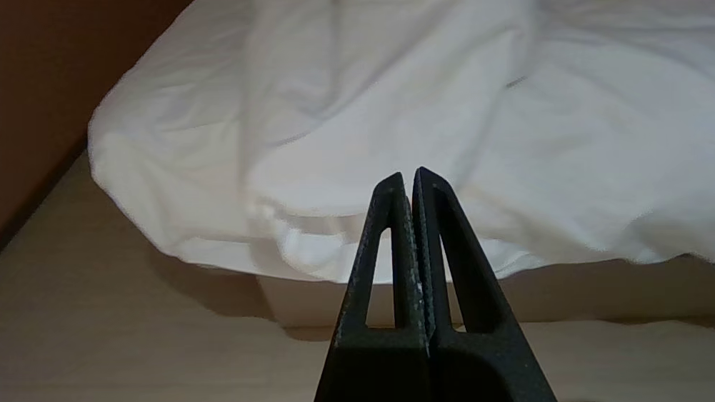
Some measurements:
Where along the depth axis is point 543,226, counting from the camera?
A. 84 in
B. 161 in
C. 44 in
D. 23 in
D. 23 in
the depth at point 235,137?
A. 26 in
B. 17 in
A. 26 in
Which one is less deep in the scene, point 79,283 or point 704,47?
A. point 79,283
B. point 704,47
B. point 704,47
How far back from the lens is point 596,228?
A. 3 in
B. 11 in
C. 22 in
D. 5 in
C. 22 in
